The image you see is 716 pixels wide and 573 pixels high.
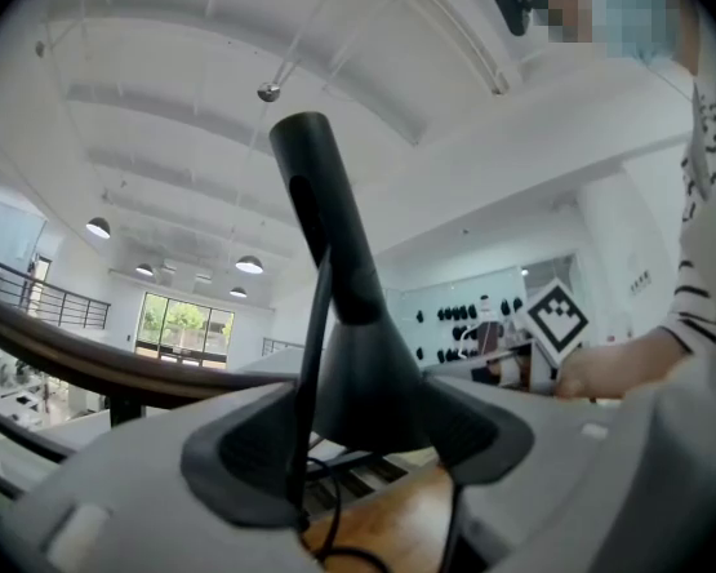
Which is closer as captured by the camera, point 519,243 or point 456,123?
point 456,123

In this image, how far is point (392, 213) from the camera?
2602 millimetres

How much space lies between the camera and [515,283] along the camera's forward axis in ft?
8.89

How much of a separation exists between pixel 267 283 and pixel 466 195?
619.3cm

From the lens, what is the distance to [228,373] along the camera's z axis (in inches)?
11.76

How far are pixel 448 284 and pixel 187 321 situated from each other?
7.14 m

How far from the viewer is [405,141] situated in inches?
92.23

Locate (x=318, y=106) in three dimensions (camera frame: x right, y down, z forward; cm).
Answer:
(-49.7, -229.5, 192.0)

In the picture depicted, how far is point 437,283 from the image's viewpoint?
3841 mm

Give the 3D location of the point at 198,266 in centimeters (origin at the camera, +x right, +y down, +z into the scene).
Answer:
(-471.7, -59.1, 475.8)

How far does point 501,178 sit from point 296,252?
4.93m

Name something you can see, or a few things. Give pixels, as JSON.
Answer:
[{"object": "cone", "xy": [359, 373]}, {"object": "stem", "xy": [310, 383]}]

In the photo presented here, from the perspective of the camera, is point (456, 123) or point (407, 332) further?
point (407, 332)

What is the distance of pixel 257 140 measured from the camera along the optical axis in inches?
92.80

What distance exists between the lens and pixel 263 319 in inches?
238.32

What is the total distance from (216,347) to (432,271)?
6.44 meters

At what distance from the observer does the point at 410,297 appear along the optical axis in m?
4.39

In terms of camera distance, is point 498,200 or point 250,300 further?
point 250,300
